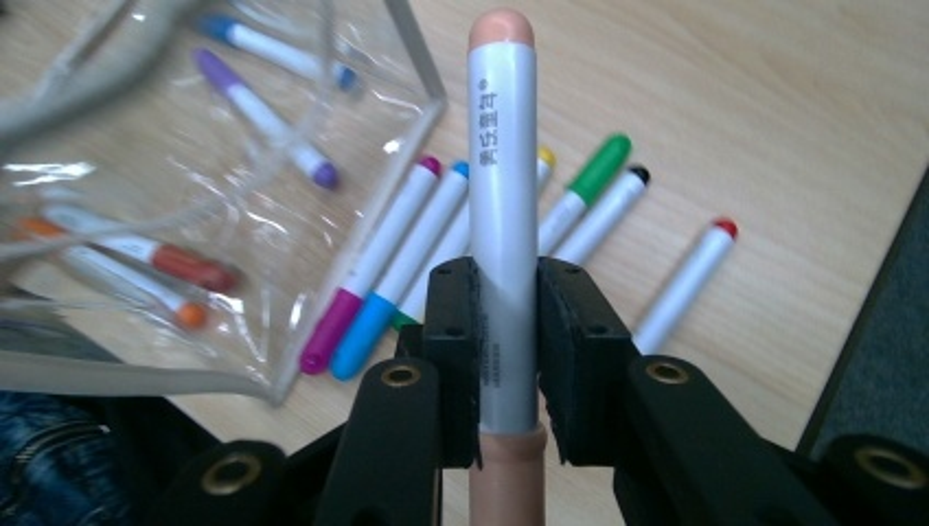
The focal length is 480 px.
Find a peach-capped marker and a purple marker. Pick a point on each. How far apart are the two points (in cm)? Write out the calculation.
Peach-capped marker: pixel (90, 264), depth ~ 26.7 cm
Purple marker: pixel (373, 259), depth ~ 25.6 cm
Gap across the image ~ 16.2 cm
Depth gap = 26.7 - 25.6 = 1.1 cm
Straight-line distance = sqrt(gap across the image**2 + depth gap**2) = sqrt(16.2**2 + 1.1**2) = 16.2 cm
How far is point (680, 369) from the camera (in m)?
0.073
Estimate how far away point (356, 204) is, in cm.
27.8
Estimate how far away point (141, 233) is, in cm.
27.8
